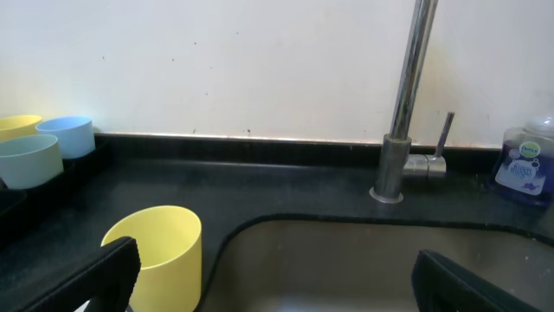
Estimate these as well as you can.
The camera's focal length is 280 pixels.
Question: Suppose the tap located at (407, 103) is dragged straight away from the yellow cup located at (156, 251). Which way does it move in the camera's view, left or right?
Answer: right

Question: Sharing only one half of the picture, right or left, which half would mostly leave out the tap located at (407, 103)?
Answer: left

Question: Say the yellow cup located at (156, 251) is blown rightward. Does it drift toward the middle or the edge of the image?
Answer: the middle

